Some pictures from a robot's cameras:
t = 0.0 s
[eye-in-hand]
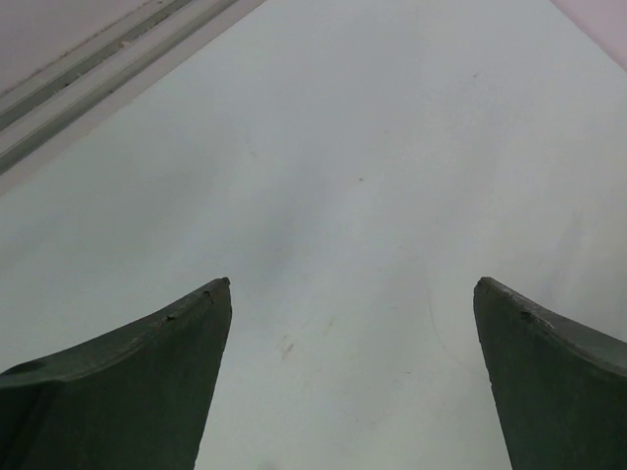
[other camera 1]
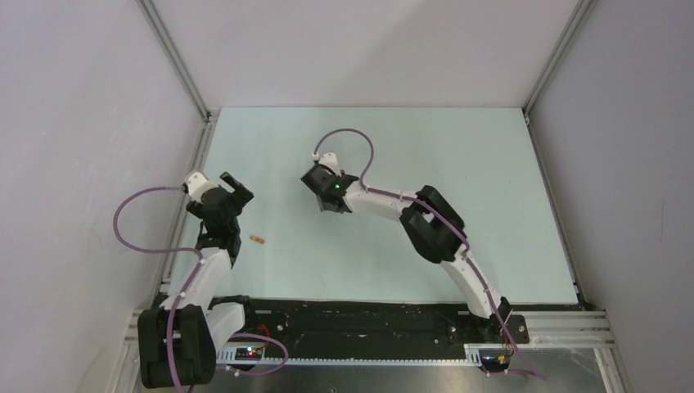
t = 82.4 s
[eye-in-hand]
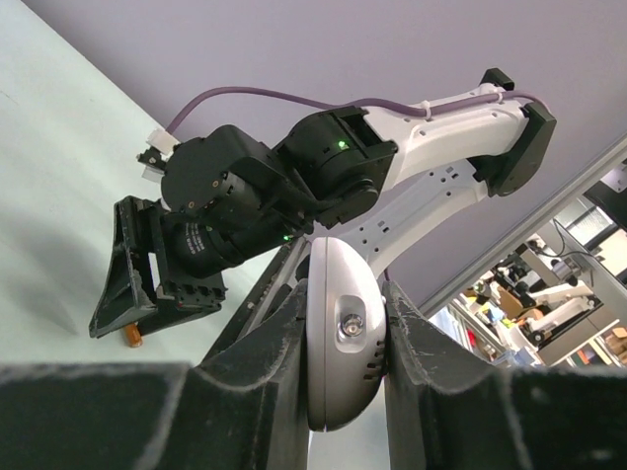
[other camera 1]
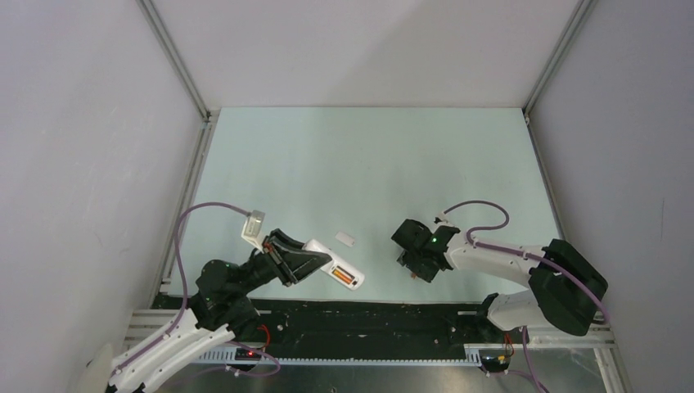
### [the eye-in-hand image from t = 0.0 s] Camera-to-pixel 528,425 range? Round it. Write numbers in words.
Nine centimetres

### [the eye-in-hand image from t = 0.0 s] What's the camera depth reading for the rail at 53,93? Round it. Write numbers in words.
Thirty centimetres

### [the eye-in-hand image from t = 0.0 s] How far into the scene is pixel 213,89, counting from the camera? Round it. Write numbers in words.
Thirty centimetres

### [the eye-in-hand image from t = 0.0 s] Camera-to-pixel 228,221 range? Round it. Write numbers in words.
Twenty-seven centimetres

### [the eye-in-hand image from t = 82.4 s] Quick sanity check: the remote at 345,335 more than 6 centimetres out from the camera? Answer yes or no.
Yes

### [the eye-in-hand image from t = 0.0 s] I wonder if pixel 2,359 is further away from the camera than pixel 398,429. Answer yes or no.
No

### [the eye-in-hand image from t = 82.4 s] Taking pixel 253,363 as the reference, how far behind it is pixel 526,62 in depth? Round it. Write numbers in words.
Sixty-three centimetres

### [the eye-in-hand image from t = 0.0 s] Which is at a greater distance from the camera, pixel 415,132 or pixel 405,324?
Pixel 415,132

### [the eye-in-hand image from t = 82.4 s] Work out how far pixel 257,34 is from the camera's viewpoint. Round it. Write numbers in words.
Seventy-seven centimetres

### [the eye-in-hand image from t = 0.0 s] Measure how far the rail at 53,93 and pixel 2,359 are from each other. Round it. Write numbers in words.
Eighteen centimetres

